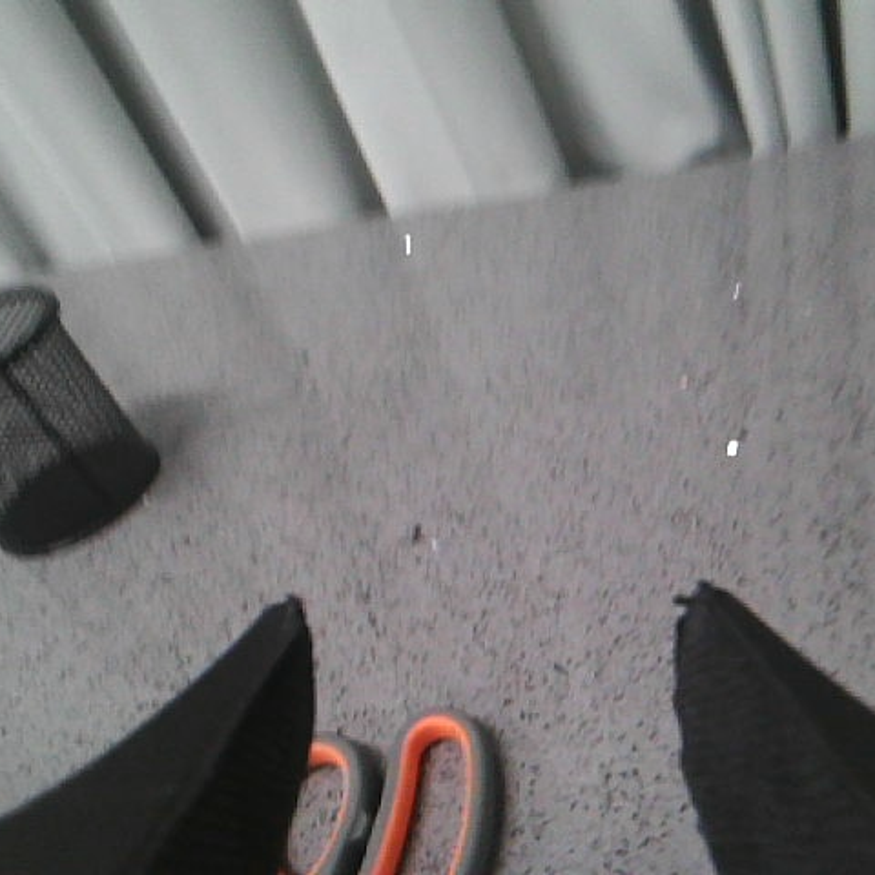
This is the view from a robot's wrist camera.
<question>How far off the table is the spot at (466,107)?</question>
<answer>~2 inches</answer>
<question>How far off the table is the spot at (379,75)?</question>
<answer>~3 inches</answer>
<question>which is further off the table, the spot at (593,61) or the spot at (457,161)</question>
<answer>the spot at (593,61)</answer>
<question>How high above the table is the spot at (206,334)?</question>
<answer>~0 inches</answer>
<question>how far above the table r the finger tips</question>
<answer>~6 inches</answer>
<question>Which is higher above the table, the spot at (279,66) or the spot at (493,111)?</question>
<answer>the spot at (279,66)</answer>
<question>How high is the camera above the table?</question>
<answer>~9 inches</answer>
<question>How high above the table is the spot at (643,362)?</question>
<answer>~0 inches</answer>
